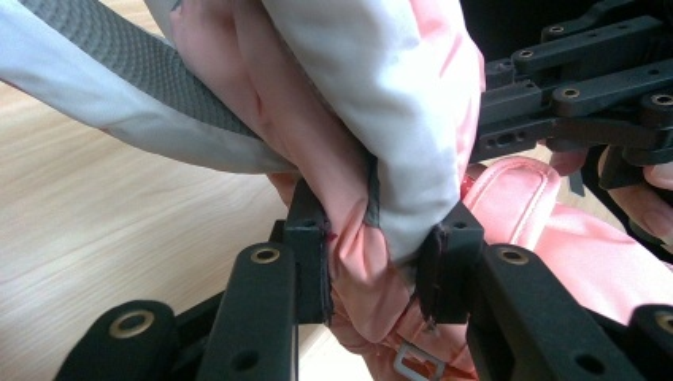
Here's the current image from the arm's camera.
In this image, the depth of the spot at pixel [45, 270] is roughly 19.9 cm.
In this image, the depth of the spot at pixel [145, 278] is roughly 21.5 cm.
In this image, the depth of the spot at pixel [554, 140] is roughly 11.9 cm.
